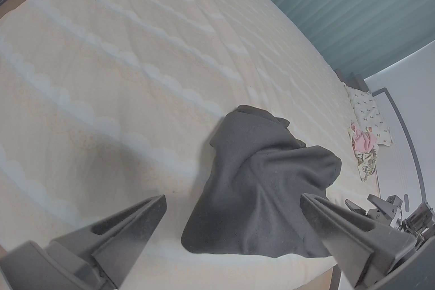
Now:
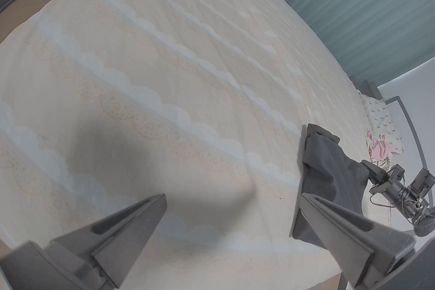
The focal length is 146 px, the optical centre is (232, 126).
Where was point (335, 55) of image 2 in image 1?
[319, 48]
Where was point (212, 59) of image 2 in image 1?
[118, 42]
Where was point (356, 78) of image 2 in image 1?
[342, 71]
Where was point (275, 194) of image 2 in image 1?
[165, 186]
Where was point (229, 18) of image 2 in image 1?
[161, 2]
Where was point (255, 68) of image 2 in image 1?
[175, 46]
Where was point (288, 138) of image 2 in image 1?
[203, 120]
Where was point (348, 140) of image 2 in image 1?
[321, 130]
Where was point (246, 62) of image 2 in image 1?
[163, 41]
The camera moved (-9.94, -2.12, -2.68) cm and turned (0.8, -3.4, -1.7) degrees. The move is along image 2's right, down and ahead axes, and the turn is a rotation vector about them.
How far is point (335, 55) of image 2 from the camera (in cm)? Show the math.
In image 1: (319, 48)
Lens distortion: too large to triangulate
Depth: about 136.4 cm
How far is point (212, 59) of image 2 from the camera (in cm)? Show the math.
In image 1: (118, 42)
Lens distortion: too large to triangulate
Depth: about 16.4 cm
